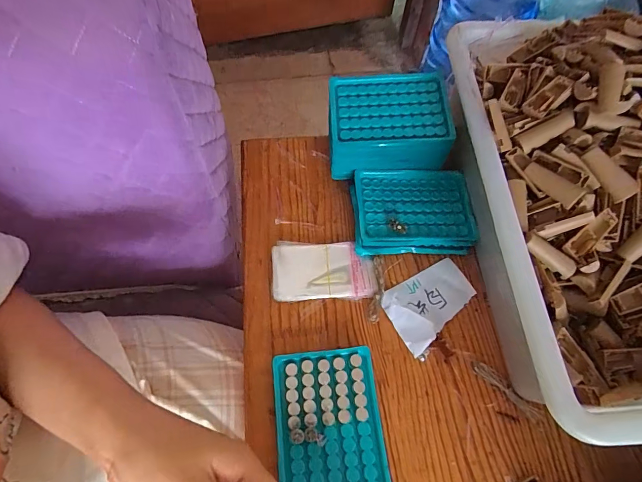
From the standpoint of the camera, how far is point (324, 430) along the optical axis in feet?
1.118

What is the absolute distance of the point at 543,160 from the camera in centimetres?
33.8

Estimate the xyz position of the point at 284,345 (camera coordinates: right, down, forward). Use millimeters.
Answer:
(-36, 105, 383)

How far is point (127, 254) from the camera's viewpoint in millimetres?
439

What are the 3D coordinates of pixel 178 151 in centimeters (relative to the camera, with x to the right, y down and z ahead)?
(-12.6, -7.9, 33.6)

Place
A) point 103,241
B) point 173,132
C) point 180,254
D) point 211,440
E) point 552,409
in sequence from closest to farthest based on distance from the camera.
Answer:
point 211,440
point 552,409
point 173,132
point 103,241
point 180,254

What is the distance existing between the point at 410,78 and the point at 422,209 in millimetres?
149

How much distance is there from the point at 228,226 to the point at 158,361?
18.5 cm

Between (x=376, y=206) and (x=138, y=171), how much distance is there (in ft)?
0.805

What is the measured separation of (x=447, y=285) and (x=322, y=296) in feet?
0.452

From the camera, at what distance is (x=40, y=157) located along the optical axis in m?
0.314

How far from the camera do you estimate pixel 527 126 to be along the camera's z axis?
1.129ft

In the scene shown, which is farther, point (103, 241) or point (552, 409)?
point (103, 241)

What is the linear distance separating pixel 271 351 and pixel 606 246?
0.320 metres

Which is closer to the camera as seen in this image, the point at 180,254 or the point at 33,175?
the point at 33,175

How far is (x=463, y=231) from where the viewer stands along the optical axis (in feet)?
1.381

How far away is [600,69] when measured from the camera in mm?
334

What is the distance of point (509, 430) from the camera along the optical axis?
0.353 m

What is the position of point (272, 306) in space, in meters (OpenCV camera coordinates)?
(-0.051, 0.069, 0.396)

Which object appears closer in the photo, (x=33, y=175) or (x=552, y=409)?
(x=552, y=409)

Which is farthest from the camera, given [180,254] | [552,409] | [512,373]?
[180,254]

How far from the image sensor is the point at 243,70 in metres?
1.258

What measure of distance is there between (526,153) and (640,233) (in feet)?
0.371
